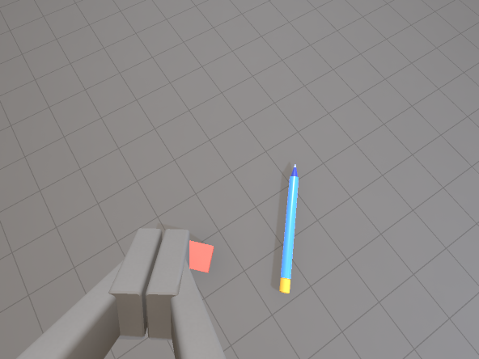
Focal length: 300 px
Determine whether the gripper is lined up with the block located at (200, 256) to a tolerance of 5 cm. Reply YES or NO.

NO

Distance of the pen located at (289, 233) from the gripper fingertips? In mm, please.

That's about 224 mm.

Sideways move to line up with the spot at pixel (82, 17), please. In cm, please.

17.8 cm left.

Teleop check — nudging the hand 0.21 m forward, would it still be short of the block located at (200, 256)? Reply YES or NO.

NO

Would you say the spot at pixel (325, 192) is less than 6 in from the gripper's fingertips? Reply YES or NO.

NO

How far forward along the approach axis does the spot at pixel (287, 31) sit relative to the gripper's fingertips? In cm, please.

Around 37.1 cm forward.

